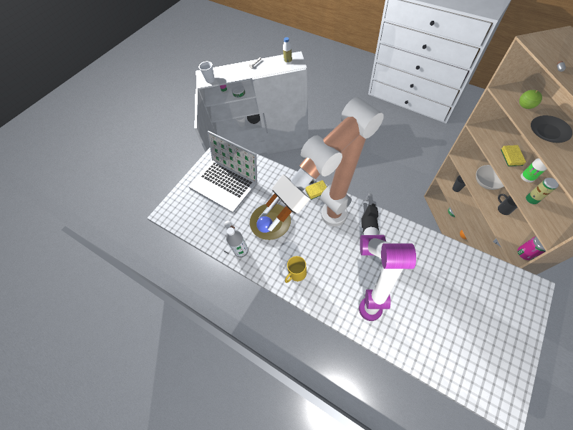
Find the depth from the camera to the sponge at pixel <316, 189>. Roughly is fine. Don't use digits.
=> one hundred fifty-two centimetres
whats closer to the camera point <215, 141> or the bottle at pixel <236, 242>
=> the bottle at pixel <236, 242>
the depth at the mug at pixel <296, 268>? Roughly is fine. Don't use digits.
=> one hundred thirty-six centimetres
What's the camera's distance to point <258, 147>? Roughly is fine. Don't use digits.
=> two hundred fifty-six centimetres
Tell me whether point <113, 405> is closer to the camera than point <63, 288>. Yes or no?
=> yes
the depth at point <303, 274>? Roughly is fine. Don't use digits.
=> one hundred twenty-eight centimetres
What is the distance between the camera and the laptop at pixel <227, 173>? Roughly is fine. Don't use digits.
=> one hundred sixty-four centimetres
